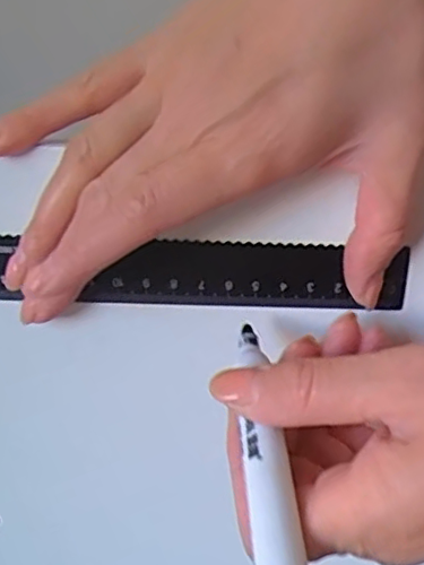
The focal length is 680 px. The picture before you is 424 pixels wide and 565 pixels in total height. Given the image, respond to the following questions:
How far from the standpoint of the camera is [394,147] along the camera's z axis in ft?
0.696

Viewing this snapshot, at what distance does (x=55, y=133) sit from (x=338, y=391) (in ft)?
0.419

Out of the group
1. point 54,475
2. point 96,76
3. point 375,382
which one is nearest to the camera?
point 375,382

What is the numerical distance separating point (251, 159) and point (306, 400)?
7.3 cm

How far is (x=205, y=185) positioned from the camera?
0.205m

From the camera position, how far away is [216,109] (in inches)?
8.15

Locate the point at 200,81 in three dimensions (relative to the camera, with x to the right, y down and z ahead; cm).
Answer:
(-0.3, -6.1, 21.2)

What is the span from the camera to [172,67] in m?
0.218

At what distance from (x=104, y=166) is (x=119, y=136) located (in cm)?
1.1

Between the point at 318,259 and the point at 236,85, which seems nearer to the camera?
the point at 236,85

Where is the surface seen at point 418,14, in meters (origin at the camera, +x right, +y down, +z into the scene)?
(0.061, -0.078, 0.201)

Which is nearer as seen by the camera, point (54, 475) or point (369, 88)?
point (369, 88)

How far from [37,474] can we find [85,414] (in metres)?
0.034

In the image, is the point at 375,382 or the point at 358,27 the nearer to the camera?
the point at 375,382

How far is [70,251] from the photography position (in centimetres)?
21.4

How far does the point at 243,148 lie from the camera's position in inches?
8.06

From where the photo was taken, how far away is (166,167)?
0.687ft

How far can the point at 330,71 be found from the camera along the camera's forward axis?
0.657 feet

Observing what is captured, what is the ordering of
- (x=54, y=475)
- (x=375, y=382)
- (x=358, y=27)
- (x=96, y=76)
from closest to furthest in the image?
(x=375, y=382) → (x=358, y=27) → (x=96, y=76) → (x=54, y=475)

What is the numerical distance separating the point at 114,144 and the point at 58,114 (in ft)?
0.075

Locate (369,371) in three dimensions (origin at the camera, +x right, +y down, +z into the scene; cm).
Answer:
(4.2, 2.4, 17.8)

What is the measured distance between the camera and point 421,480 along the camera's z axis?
6.44 inches

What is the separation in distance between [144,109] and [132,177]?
25 mm
